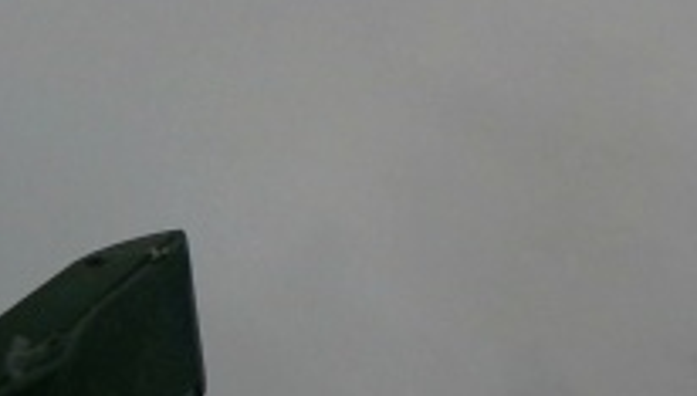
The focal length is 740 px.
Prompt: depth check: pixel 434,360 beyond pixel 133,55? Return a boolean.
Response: false

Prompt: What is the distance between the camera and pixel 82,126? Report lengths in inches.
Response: 8.5 in

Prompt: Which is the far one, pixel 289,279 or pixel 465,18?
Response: pixel 465,18

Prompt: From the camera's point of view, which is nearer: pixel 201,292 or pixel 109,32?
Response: pixel 201,292

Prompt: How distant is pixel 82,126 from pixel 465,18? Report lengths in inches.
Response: 4.4 in

